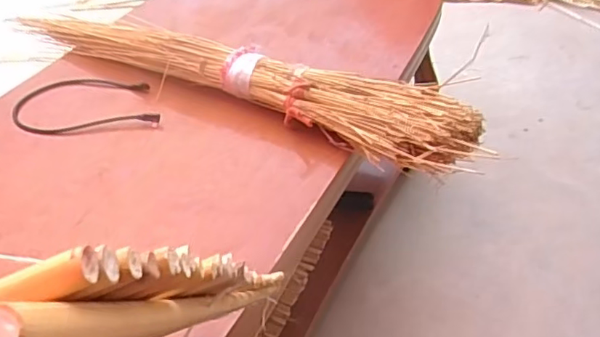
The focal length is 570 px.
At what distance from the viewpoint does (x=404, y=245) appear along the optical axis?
1.112 metres

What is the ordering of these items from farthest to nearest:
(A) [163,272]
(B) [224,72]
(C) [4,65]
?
1. (C) [4,65]
2. (B) [224,72]
3. (A) [163,272]

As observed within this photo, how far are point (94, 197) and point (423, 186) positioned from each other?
0.771m

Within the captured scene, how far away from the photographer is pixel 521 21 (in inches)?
70.51

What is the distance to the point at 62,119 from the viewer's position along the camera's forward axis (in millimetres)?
878

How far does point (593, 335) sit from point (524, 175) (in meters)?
0.399

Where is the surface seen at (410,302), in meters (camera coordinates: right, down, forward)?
(0.198, 0.240, 1.018)

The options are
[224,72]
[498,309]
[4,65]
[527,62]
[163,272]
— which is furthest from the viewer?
[4,65]

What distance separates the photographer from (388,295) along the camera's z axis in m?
1.029

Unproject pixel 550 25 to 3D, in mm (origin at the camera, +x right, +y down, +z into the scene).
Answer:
(775, -445, 1764)

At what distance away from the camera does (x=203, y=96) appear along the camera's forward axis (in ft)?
2.939

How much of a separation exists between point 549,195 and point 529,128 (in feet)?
0.845

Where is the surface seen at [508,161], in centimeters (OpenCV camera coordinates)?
(47.2, -1.6, 128.6)

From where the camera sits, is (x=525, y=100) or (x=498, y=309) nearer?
(x=498, y=309)

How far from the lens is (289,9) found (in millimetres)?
1085

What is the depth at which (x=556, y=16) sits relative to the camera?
1794 millimetres

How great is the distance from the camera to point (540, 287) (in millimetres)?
1010

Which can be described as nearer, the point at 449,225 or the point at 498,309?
the point at 498,309

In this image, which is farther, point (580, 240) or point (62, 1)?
point (62, 1)

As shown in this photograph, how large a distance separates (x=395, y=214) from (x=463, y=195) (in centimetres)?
16.9

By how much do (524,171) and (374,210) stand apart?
0.398 m

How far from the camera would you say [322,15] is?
105.9 cm

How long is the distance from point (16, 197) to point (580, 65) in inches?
57.47
